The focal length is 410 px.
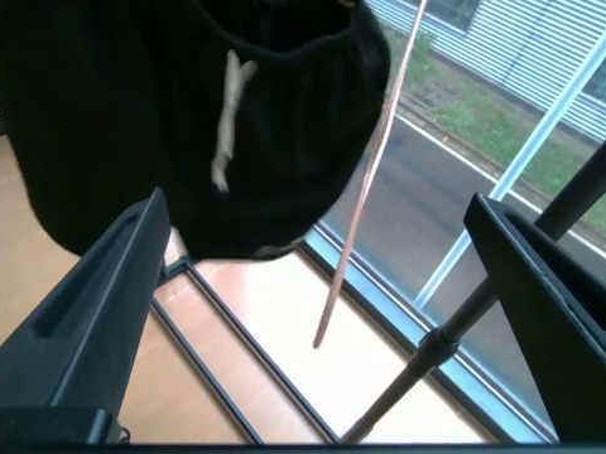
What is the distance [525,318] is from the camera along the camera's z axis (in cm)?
12.5

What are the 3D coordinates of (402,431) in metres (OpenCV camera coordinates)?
(0.267, 0.552, 1.103)

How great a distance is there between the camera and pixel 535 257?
12.3 cm

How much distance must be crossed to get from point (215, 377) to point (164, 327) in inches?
8.72

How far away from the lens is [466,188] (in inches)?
40.74

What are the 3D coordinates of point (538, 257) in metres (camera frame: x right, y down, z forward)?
(0.071, 0.009, 0.124)

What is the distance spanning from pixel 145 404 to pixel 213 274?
1.395 ft

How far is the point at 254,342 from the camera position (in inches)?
46.59

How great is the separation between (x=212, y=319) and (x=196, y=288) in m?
0.123

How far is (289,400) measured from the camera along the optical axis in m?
1.107

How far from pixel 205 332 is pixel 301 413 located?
1.173 ft

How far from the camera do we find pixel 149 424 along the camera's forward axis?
104.8 centimetres

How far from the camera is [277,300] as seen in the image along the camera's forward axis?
50.37 inches

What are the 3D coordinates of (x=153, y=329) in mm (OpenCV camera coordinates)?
(-443, 306, 1199)

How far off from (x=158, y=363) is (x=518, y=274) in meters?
1.179

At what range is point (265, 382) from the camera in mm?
1130

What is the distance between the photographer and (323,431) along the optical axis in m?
1.060
